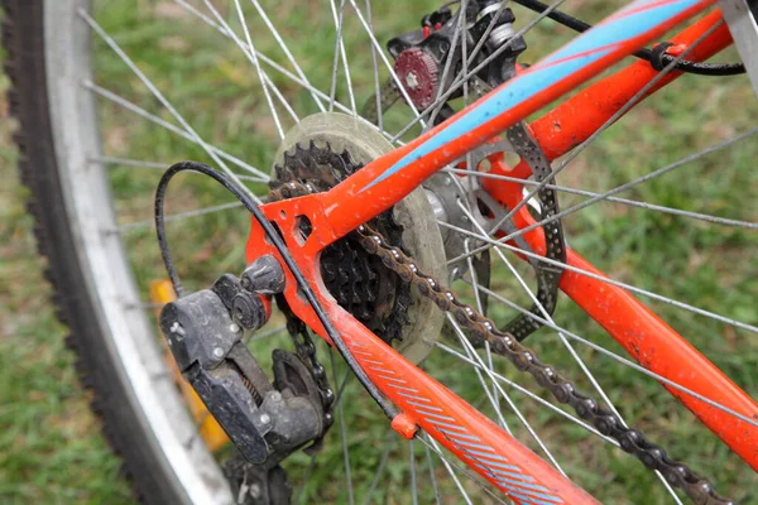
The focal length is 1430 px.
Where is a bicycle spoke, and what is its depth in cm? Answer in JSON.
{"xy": [567, 345], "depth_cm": 85.9}
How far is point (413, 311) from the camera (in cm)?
84.6
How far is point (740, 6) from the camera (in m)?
0.71
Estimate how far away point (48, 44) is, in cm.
106.2
